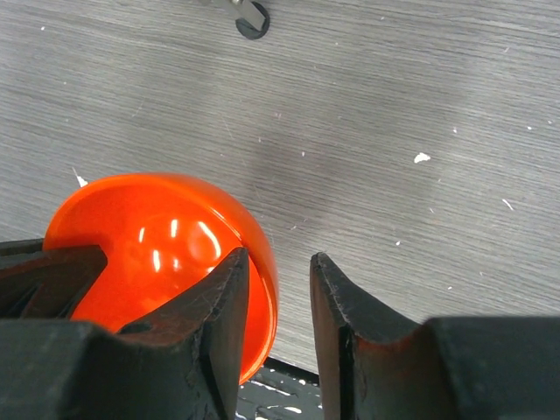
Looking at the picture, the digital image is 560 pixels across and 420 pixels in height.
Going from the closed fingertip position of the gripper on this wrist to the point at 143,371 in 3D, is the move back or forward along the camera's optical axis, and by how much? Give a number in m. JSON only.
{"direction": "back", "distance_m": 0.103}

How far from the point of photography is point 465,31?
23.7 cm

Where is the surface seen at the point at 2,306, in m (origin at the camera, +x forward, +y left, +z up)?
(0.145, 0.107, -0.037)

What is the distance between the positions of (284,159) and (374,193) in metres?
0.070

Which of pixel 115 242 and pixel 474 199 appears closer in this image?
pixel 115 242

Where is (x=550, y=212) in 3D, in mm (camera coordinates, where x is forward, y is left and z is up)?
(245, -179, -1)

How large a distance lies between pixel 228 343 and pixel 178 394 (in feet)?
0.118

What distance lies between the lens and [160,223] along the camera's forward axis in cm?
18.7

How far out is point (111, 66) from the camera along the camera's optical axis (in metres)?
0.302

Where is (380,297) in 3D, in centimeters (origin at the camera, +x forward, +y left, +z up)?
(28.5, -7.6, -6.6)

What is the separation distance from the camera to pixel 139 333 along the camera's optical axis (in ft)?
0.229

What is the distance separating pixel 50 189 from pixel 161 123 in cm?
12.9

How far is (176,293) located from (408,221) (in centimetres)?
16.6

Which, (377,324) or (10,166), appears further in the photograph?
(10,166)

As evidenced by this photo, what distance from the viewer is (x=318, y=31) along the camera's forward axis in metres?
0.259

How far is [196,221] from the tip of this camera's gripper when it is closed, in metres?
0.057

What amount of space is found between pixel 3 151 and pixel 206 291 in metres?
0.346

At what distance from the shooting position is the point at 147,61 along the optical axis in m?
0.294

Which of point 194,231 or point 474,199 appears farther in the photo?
point 474,199

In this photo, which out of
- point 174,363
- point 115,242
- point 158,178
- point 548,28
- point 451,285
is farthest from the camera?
point 451,285

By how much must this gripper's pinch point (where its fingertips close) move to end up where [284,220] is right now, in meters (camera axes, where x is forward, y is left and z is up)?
(0.142, -0.004, 0.012)

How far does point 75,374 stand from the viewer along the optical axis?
0.032 m

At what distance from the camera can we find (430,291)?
27.5 centimetres

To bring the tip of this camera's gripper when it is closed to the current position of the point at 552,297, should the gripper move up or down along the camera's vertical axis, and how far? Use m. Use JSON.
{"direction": "down", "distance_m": 0.041}

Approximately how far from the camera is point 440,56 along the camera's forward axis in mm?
243

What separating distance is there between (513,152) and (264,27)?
0.188m

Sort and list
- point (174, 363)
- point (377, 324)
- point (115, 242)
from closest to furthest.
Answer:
point (174, 363) < point (377, 324) < point (115, 242)
